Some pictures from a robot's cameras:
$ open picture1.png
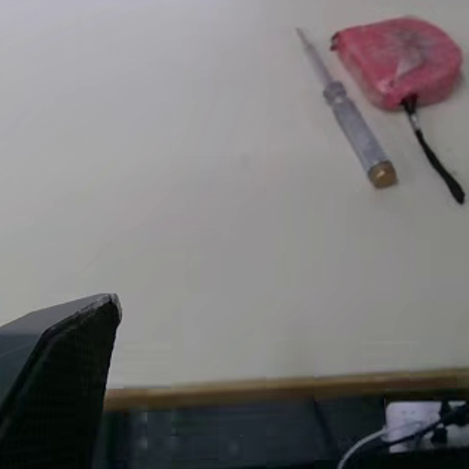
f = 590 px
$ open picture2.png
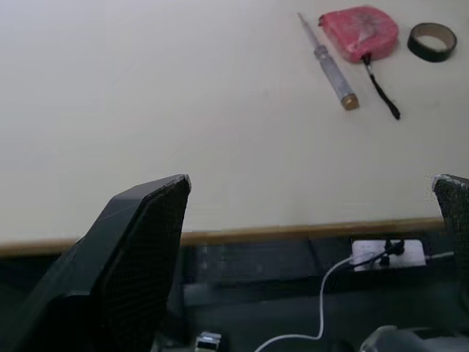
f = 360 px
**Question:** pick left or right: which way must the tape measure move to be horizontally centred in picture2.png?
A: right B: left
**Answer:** B

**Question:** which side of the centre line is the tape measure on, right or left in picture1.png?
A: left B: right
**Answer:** B

